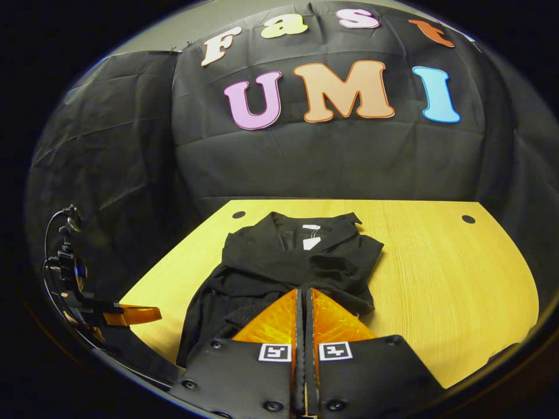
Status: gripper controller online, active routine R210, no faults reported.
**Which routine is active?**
The active routine is R210.

**Does the spot at (335,337) fall at a range of less than 4cm from the camera?**
no

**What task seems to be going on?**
Grippers seem to be handling or folding a black garment on a table.

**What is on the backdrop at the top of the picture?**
Colorful cut-out letters spelling "Fast UMI" are on the backdrop.

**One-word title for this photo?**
Garment

**Can you tell me whether the spot at (372,305) or the black collared cloth garment at pixel (285,268) is closer to the camera?**
the spot at (372,305)

